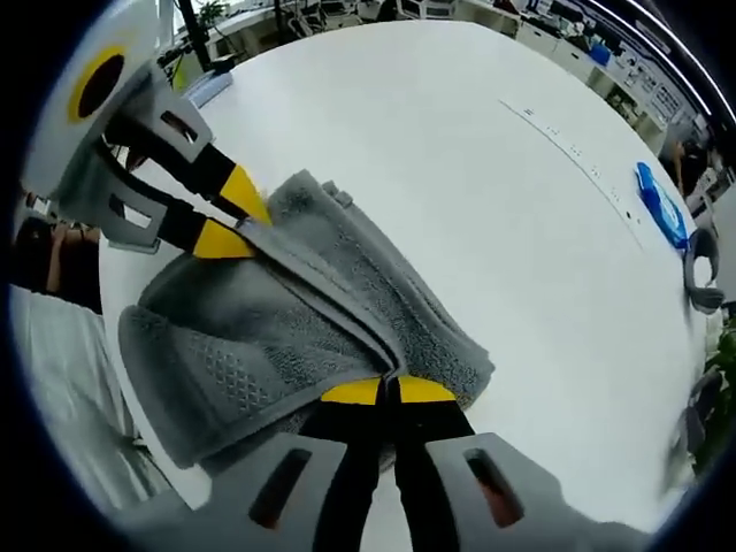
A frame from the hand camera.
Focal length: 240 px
In this photo, does the grey towel @ (288, 334) lie less than 5.8 cm from the point the shot was taken from?
Options: Yes | No
No
Estimate the camera's range to the spot at (423, 239).
Options: 8.2 cm | 16.6 cm
16.6 cm
Looking at this photo, is the spot at (526, 156) farther from the camera than the spot at (303, 340)?
Options: Yes | No
Yes
What is the true 3D distance from the spot at (551, 339) to the grey towel @ (288, 334)?
Options: 17.9 cm | 4.6 cm | 9.1 cm | 2.4 cm
17.9 cm
in the picture how much farther away the spot at (338, 89) is than the spot at (551, 339)
Options: 9.6 cm | 20.2 cm | 6.6 cm | 13.9 cm
9.6 cm
The spot at (490, 222) is less than 9 cm from camera, true?
Options: Yes | No
No
how far is the spot at (423, 239) from the spot at (338, 89) in real life
Options: 38.8 cm | 13.6 cm | 23.0 cm
23.0 cm
So how far is the spot at (516, 224) from the spot at (490, 222)?
Options: 5.6 cm | 2.6 cm | 0.5 cm | 1.2 cm
2.6 cm
